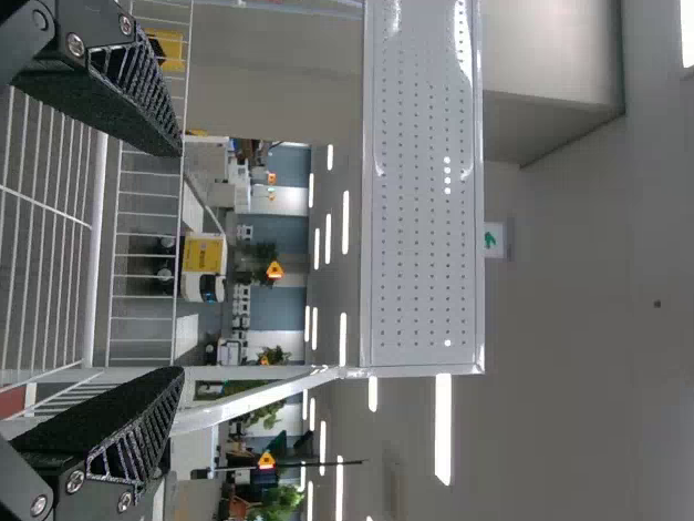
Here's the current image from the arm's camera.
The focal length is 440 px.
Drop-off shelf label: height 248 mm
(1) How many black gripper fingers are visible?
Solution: Two gripper fingers
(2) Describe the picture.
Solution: A sideways indoor view shows two black gripper fingers, white wire racks and a perforated panel, with a room of plants, orange triangular signs and ceiling lights behind.
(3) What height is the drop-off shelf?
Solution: The drop-off shelf height is 248 mm.
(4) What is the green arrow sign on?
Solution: The green arrow sign is on the wall.
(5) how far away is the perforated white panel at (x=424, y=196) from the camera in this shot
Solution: approximately 2.1 ft
